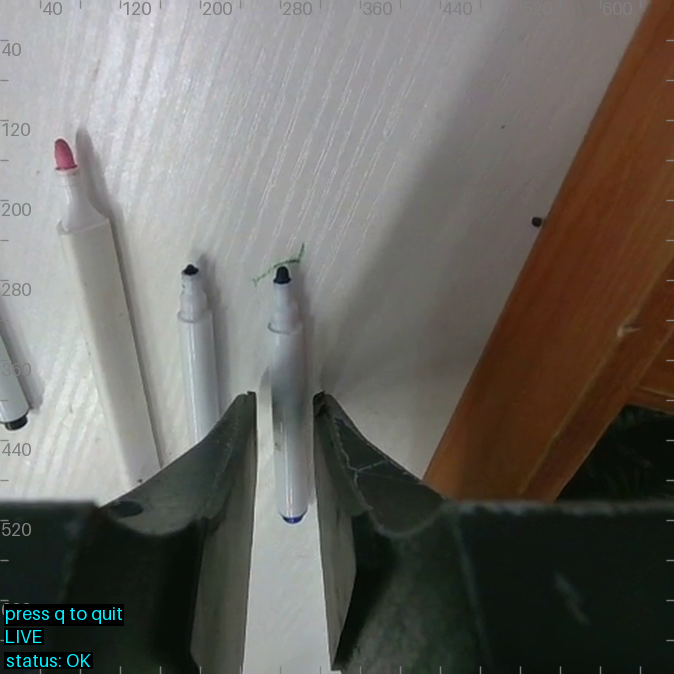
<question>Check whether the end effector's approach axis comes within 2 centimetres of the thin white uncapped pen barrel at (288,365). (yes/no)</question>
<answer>Yes</answer>
